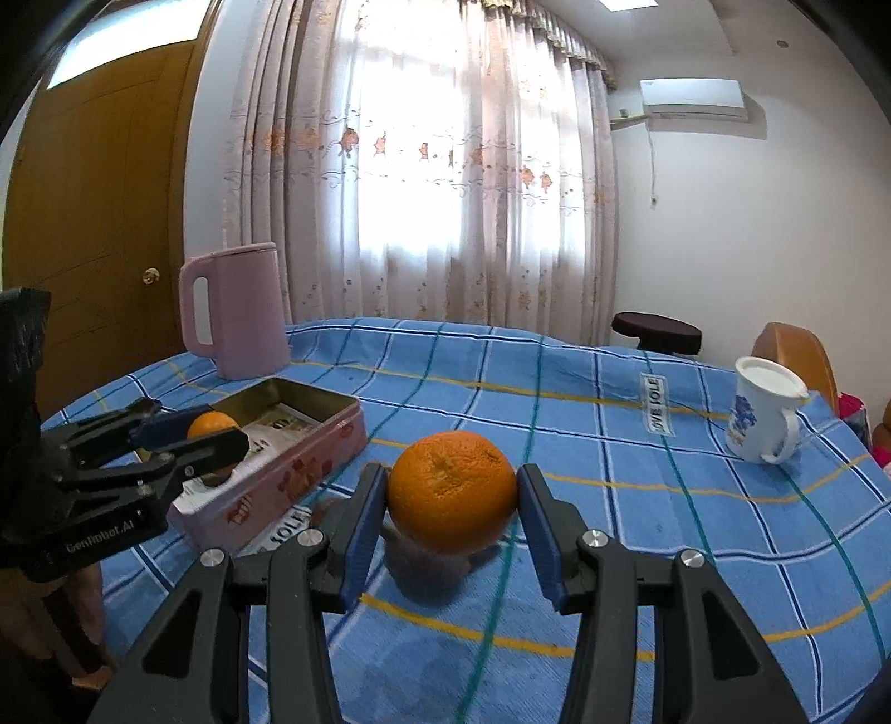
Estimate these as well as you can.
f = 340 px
To decrease the gap between the big orange at (453, 483) and the pink jug by moving only the big orange at (453, 483), do I sweep it left or right in the image?
left

If my eyes are on the big orange at (453, 483) and I'm where the camera is, should I glance right or left to spot the pink jug?
left

If y grows downward from the top of the photo, does the big orange at (453, 483) have a bigger y than the pink jug?
yes

In top-left-origin pixel coordinates, would checking whether the y of the pink jug is below the y of the big orange at (453, 483) numerically return true?
yes

